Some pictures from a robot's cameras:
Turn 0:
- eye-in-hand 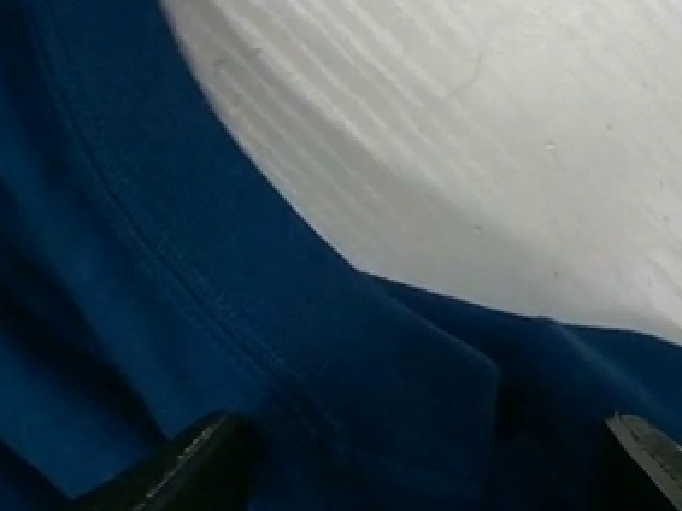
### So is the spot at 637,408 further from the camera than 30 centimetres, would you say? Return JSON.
{"answer": false}

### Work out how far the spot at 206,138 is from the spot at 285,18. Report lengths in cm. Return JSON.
{"answer_cm": 3.0}

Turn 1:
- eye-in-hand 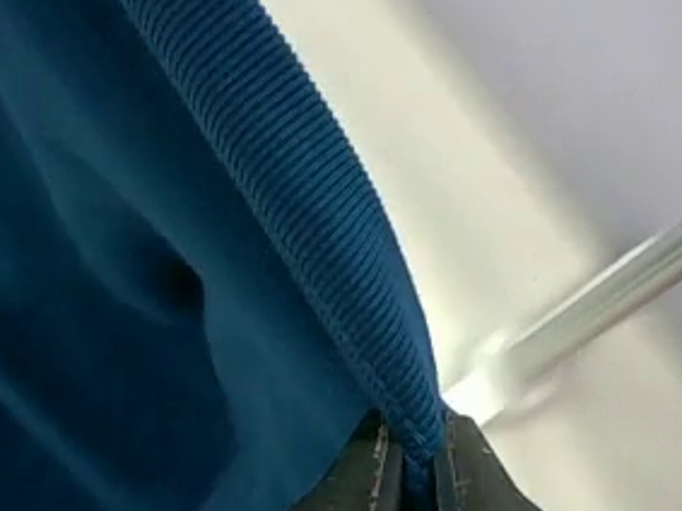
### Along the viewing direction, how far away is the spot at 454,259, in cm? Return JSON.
{"answer_cm": 63.3}

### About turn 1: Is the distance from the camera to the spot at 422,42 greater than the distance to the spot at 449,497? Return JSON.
{"answer": true}

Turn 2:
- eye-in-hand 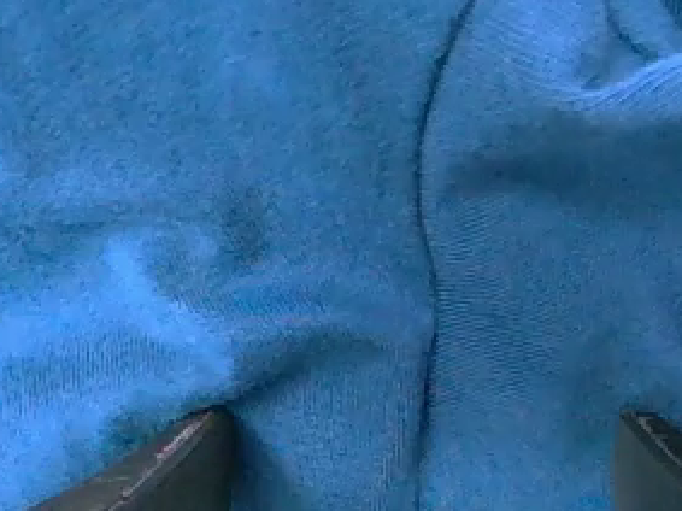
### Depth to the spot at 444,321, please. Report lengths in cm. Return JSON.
{"answer_cm": 13.1}

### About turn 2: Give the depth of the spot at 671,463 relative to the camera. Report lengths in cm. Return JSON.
{"answer_cm": 11.2}

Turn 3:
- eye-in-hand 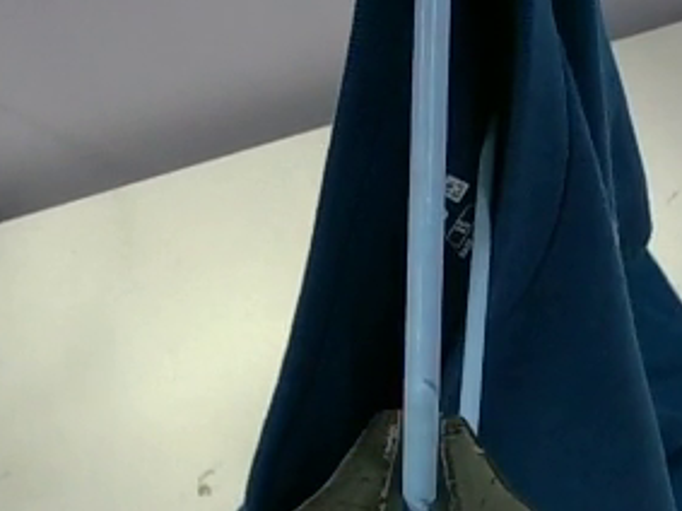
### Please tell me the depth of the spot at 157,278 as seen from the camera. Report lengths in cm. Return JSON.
{"answer_cm": 65.6}

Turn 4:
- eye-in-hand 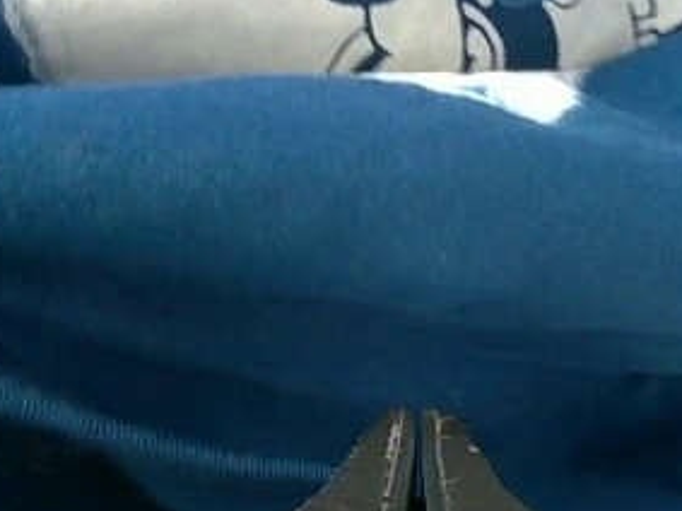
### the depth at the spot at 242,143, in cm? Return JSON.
{"answer_cm": 13.9}

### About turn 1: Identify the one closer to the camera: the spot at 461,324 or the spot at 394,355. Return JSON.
{"answer": "spot at 394,355"}

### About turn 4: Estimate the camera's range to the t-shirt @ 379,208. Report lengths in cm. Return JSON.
{"answer_cm": 13.9}

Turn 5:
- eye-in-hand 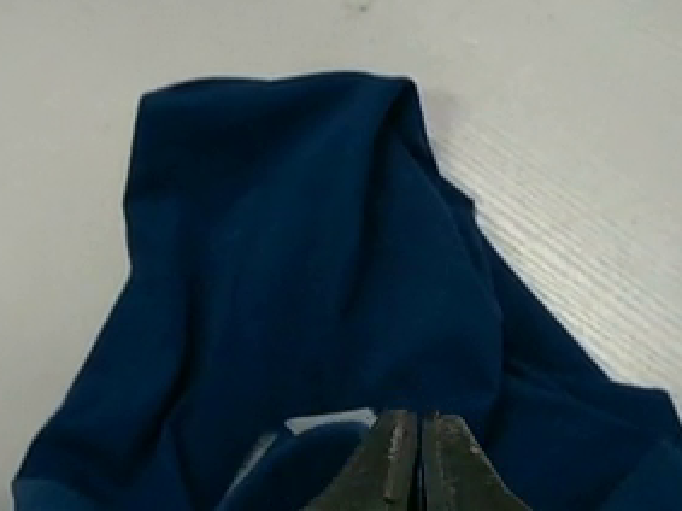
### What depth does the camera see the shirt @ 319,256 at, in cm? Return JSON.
{"answer_cm": 39.3}

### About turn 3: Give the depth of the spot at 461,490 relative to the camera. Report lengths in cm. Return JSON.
{"answer_cm": 10.5}

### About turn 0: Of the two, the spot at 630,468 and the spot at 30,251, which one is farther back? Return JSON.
{"answer": "spot at 30,251"}

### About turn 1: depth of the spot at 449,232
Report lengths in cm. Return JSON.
{"answer_cm": 64.3}

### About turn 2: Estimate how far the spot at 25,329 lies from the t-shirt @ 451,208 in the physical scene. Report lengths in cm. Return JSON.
{"answer_cm": 6.3}

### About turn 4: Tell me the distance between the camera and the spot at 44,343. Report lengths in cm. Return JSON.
{"answer_cm": 14.2}

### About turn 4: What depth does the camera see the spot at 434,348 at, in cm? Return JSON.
{"answer_cm": 15.7}

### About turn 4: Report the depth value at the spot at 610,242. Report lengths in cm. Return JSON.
{"answer_cm": 14.5}

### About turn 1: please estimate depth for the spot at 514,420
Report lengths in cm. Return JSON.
{"answer_cm": 58.8}

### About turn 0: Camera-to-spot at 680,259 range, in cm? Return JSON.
{"answer_cm": 17.8}

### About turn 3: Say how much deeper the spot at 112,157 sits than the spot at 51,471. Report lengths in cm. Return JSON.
{"answer_cm": 20.6}

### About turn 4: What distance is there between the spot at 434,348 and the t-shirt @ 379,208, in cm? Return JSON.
{"answer_cm": 3.0}

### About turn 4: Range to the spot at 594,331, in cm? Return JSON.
{"answer_cm": 15.2}

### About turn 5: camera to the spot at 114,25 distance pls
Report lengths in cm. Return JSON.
{"answer_cm": 50.9}

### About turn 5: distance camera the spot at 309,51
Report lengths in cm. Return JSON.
{"answer_cm": 47.4}

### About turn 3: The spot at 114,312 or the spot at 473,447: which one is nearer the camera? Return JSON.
{"answer": "spot at 473,447"}

